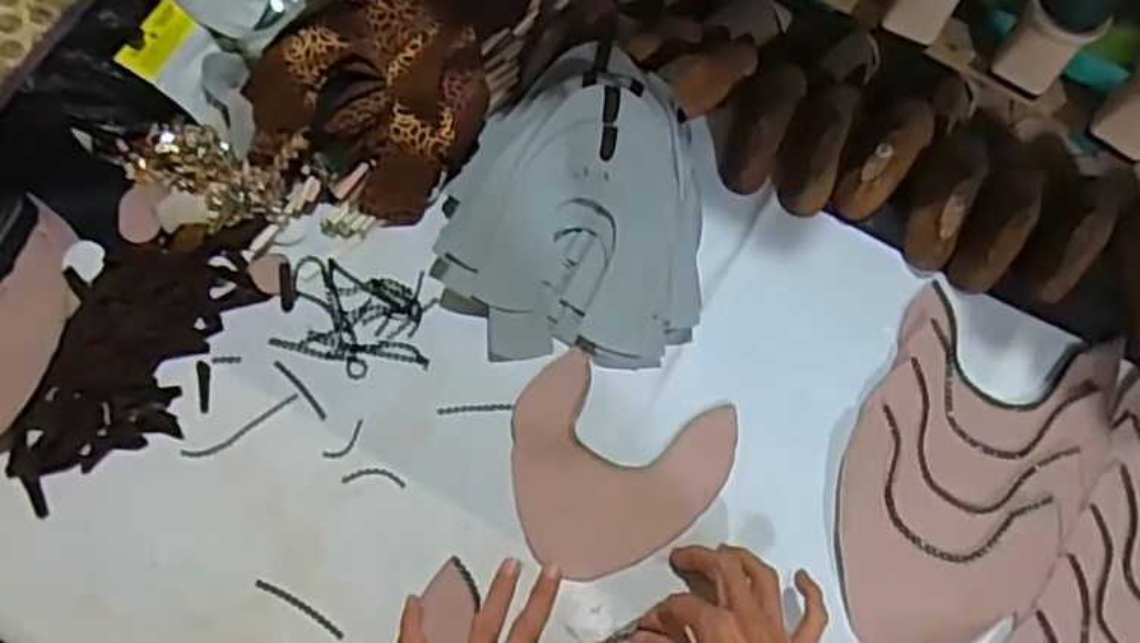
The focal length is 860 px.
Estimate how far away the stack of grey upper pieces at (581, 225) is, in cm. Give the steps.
Edge pixels: (603, 40), (603, 367)
Real span ≈ 25.8 cm
Span in the image = 367 − 40 = 327 px
Distance from the camera = focal length × real span / span in the image = 860 × 25.8 / 327 = 67.9 cm
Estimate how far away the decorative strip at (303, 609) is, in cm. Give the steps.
Edge pixels: (256, 579), (343, 636)
Real span ≈ 7.1 cm
Span in the image = √((343 − 256)² + (636 − 579)²) = 104 px
Distance from the camera = focal length × real span / span in the image = 860 × 7.1 / 104 = 58.7 cm
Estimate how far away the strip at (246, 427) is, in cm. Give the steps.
Edge pixels: (183, 456), (297, 398)
Real span ≈ 9.5 cm
Span in the image = √((297 − 183)² + (456 − 398)²) = 128 px
Distance from the camera = focal length × real span / span in the image = 860 × 9.5 / 128 = 63.8 cm
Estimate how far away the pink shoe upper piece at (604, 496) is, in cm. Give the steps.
Edge pixels: (576, 349), (576, 580)
Real span ≈ 17.0 cm
Span in the image = 580 − 349 = 231 px
Distance from the camera = focal length × real span / span in the image = 860 × 17.0 / 231 = 63.3 cm
